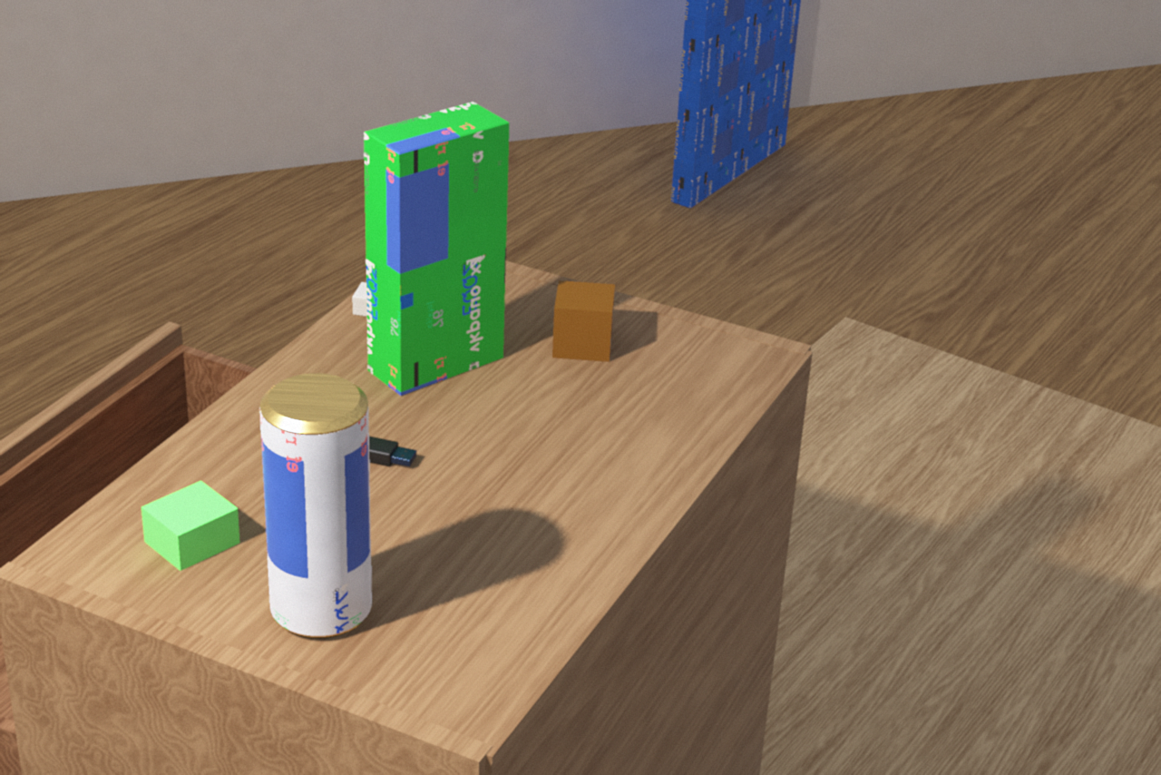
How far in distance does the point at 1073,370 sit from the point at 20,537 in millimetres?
2761

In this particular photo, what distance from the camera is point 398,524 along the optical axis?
1088mm

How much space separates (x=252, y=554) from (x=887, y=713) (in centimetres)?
90.4

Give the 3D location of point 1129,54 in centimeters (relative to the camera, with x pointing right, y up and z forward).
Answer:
(145.9, 88.3, 510.9)

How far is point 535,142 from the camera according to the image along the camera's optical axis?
14.967 feet

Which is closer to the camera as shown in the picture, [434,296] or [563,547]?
[563,547]

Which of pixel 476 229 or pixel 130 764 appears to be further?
pixel 476 229

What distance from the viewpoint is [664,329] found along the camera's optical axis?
128.7 centimetres

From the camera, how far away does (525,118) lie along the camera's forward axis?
454.6cm

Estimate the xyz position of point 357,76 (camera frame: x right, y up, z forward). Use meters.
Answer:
(-0.502, 0.700, 4.335)

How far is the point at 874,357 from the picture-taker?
2357 millimetres

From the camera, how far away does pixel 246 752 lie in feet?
3.294

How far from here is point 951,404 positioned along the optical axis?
2.272 m

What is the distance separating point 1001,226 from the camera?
14.092 ft

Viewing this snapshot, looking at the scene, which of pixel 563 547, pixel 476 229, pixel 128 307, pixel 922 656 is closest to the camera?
pixel 563 547

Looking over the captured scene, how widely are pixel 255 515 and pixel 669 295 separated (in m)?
2.906

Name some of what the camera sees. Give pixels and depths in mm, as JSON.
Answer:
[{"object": "can", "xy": [317, 504], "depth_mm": 950}, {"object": "cube", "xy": [583, 320], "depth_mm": 1233}]

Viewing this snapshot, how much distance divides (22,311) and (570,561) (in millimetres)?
2945
